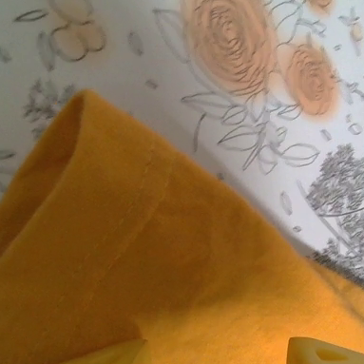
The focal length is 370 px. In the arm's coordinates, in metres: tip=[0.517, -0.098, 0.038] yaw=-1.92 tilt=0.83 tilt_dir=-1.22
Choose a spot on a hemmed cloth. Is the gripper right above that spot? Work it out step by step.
Hemmed cloth: pixel (124, 257)
Going straight down, the gripper lands at: (191, 344)
Error right in the image ≈ -0.021 m
Error up in the image ≈ 0.025 m
Image right, in the arm's axes = (cos(yaw), sin(yaw)) = (cos(-1.92), sin(-1.92)) = (-0.342, -0.940)
Image up, in the arm's axes = (-sin(yaw), cos(yaw)) = (0.940, -0.342)
Move = error right * image right + error up * image up = -0.021 * (-0.342, -0.940) + 0.025 * (0.940, -0.342) = (0.031, 0.011) m
Goal = tip + move = (0.517, -0.098) + (0.031, 0.011) = (0.548, -0.087) m
Length of the move = sqrt(0.031^2 + 0.011^2) = 0.033 m
Lined up (within 0.02 m)? 0.033 >= 0.02, so no
